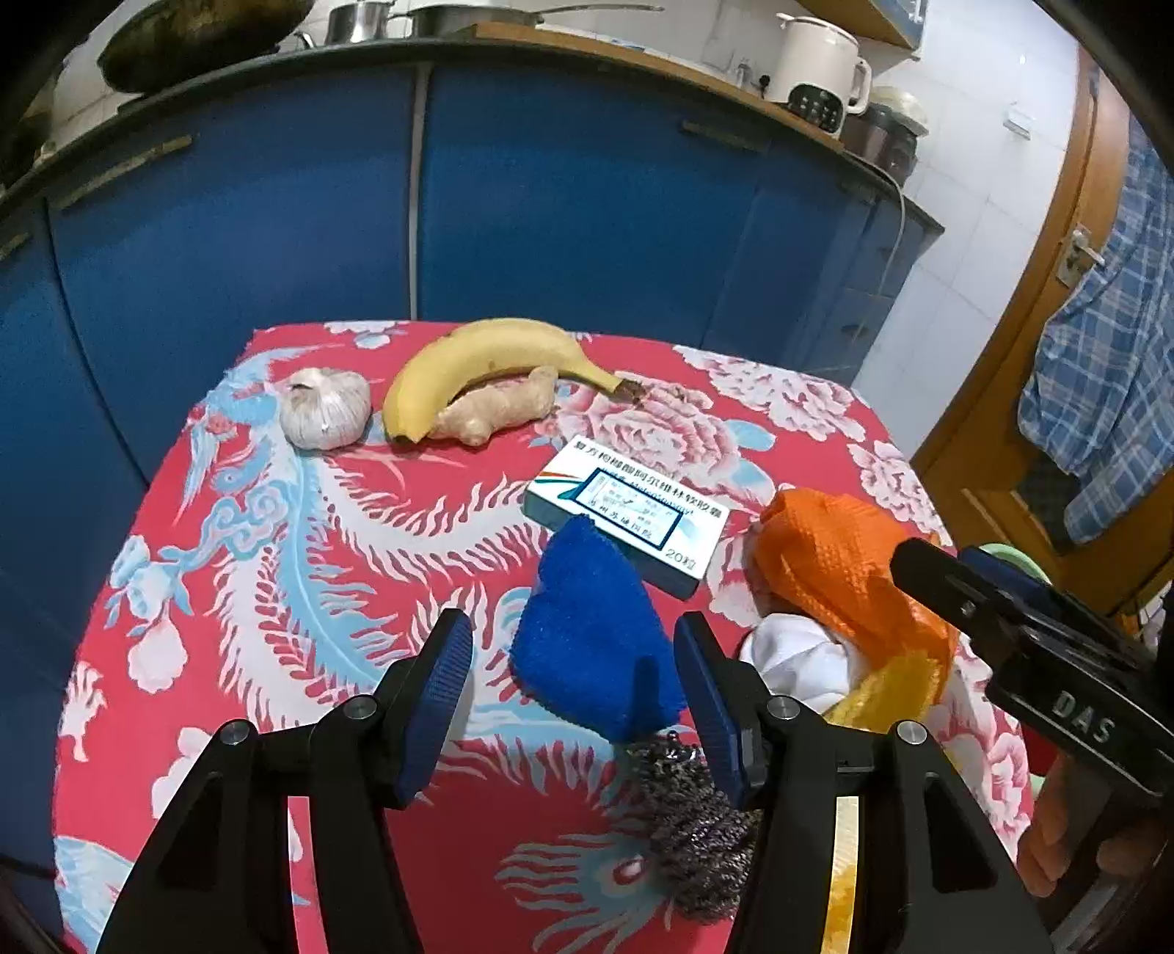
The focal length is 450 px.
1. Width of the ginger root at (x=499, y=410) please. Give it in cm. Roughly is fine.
About 3 centimetres.
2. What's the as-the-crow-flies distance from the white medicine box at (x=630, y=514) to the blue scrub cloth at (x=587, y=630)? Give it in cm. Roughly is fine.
Best guess: 7 centimetres.
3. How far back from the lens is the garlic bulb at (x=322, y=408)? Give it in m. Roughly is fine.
The camera is 0.21 metres from the garlic bulb at (x=322, y=408).
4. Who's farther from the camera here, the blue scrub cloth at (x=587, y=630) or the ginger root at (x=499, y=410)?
Probably the ginger root.
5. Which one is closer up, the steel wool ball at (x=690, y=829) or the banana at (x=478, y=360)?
That's the steel wool ball.
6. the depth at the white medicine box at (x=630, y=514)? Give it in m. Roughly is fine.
Close to 0.20 metres.
